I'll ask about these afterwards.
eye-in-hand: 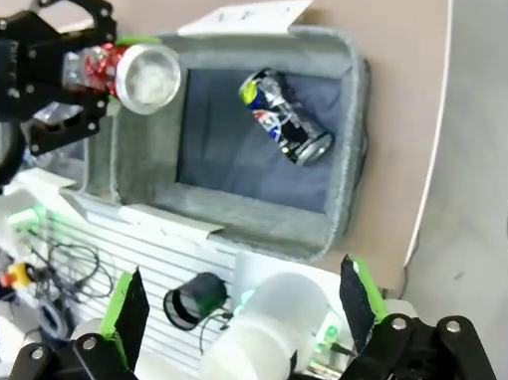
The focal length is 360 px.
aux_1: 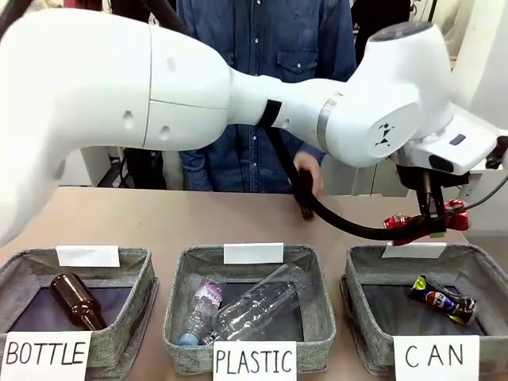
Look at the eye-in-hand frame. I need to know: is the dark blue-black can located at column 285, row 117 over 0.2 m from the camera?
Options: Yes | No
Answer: Yes
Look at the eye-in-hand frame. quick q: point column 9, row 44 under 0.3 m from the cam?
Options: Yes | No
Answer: Yes
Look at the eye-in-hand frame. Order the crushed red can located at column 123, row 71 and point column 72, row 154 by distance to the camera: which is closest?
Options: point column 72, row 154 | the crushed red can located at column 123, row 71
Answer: the crushed red can located at column 123, row 71
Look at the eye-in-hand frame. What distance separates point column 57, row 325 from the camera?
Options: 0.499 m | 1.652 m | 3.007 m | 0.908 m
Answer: 0.908 m
